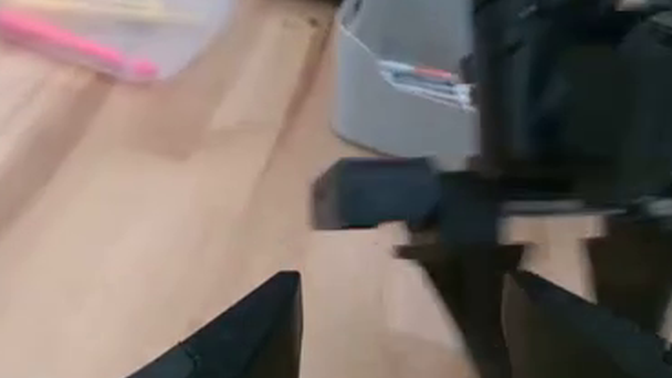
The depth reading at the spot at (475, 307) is 199 mm.
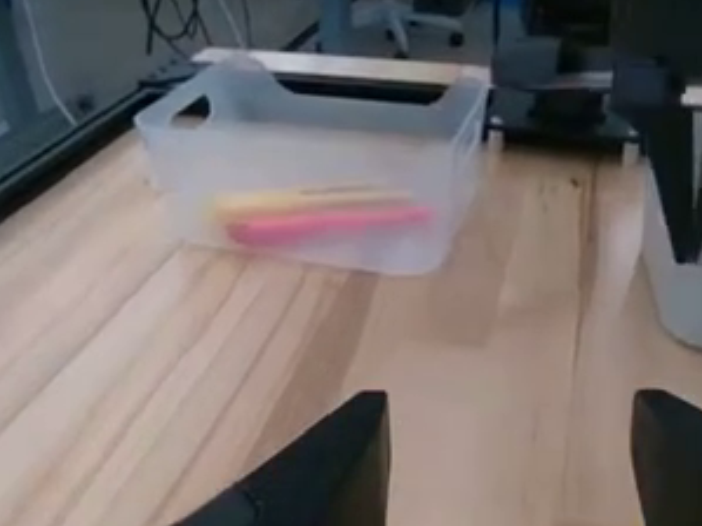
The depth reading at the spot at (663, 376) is 367 mm.
